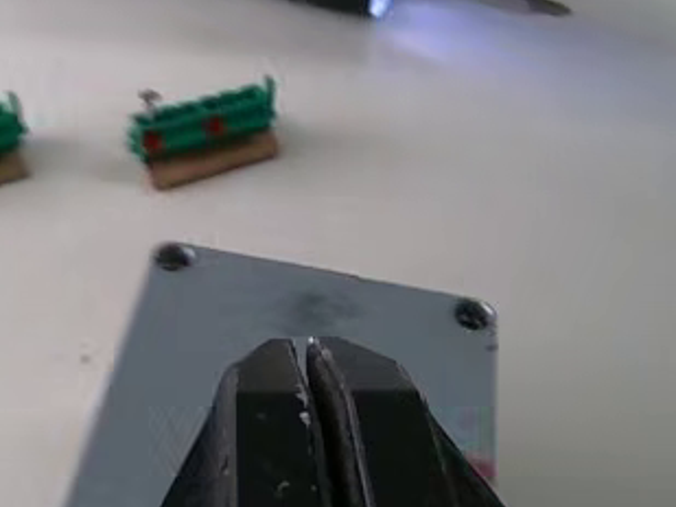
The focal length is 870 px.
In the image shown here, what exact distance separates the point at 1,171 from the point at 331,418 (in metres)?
0.217

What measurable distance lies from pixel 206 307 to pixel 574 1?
0.253 metres

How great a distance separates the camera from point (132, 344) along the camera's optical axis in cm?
16.5

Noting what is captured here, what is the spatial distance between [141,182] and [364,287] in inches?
4.50

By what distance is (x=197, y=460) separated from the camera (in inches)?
2.80

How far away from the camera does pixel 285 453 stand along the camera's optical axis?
2.69 inches

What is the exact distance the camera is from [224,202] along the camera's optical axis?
0.269 m

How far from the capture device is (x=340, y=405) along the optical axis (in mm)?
75

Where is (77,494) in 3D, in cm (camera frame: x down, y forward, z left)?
(4.2, 14.3, 4.5)

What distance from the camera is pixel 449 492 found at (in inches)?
2.67

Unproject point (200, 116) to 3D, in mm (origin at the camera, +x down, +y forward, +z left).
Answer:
(-42, 268, 43)

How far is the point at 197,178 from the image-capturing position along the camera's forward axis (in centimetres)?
27.2

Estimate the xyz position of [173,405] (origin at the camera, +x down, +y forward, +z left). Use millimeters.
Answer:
(28, 158, 31)

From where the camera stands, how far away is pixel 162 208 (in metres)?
0.263

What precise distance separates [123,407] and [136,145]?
0.132 meters

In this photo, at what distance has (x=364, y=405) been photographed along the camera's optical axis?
0.074 m
